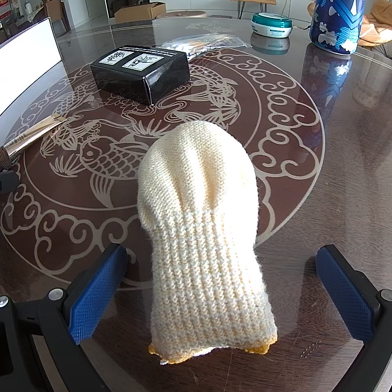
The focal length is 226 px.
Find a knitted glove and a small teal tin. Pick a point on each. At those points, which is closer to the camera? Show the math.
Knitted glove: at (201, 223), depth ≈ 8.6 cm
Small teal tin: at (271, 24), depth ≈ 30.0 cm
Depths: 8.6 < 30.0
Closer to the camera: knitted glove
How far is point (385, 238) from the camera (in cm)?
11.7
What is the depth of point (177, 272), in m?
0.08
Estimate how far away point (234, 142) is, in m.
0.11
